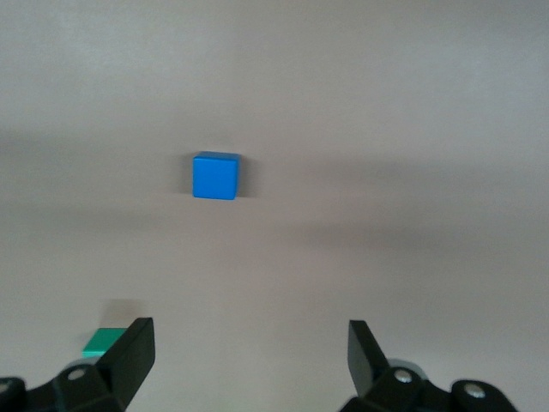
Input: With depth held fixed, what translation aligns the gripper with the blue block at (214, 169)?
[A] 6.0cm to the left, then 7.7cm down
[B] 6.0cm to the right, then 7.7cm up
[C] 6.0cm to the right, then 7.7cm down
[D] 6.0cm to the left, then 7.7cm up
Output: D
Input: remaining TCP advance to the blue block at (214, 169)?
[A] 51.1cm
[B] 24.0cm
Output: B
